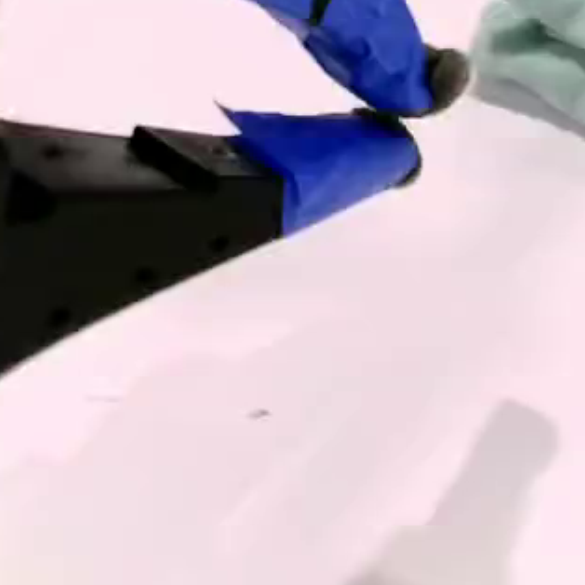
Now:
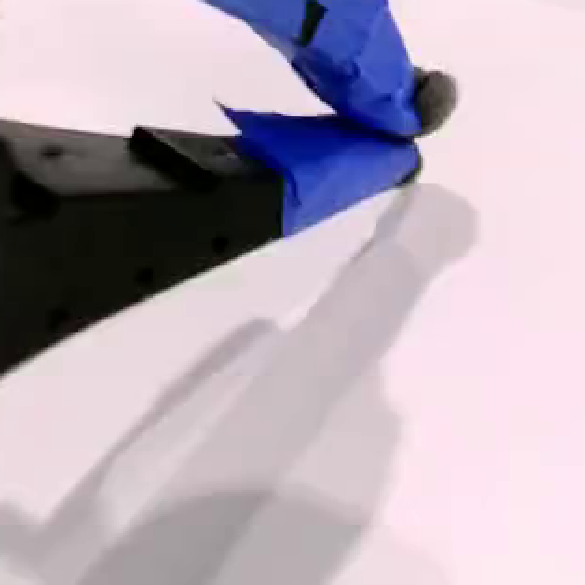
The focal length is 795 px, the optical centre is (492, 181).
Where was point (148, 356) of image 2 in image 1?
[396, 487]
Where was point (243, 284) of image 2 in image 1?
[468, 414]
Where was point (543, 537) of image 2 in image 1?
out of view
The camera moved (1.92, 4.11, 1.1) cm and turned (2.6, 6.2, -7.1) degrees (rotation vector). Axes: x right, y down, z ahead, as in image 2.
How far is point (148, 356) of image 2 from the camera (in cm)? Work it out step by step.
Match in image 1: (396, 487)
Lens distortion: too large to triangulate
Depth ~ 16.7 cm
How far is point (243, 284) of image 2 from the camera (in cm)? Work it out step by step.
Match in image 1: (468, 414)
Lens distortion: too large to triangulate
Depth ~ 16.9 cm
